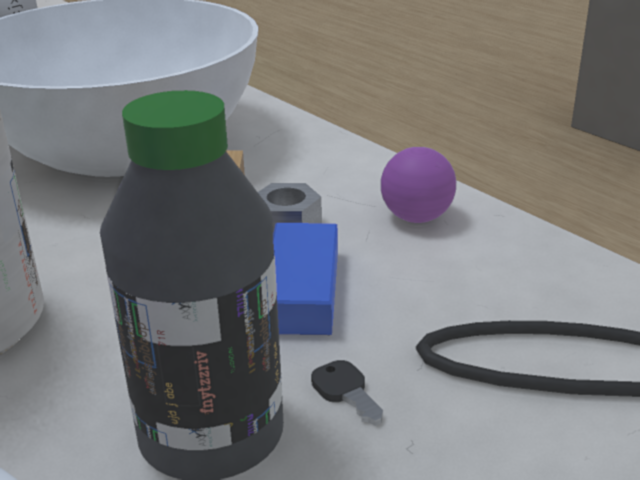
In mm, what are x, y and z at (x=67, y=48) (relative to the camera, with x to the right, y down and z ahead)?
(-173, -131, 558)

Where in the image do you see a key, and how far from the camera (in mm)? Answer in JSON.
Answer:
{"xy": [346, 389], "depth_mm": 315}

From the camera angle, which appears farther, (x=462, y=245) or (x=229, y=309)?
(x=462, y=245)

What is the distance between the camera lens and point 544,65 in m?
2.566

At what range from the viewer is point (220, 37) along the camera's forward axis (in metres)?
0.545

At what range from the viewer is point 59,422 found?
1.010 feet

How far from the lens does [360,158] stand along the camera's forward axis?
506 millimetres

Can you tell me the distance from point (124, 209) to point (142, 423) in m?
0.080

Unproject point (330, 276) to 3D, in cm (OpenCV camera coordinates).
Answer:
(0.5, 1.6, 35.8)

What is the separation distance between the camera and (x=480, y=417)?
1.003ft

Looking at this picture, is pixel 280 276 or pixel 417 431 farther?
pixel 280 276

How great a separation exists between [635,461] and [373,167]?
25.4 centimetres

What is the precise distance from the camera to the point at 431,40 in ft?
9.236

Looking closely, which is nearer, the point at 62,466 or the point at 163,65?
the point at 62,466

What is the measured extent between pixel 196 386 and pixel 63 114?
214mm

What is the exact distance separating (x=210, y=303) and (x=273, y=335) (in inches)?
1.39

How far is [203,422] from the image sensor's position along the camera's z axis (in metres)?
0.267

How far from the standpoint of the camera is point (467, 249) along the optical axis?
0.410m

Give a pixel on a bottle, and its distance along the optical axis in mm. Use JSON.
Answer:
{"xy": [193, 292], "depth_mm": 242}
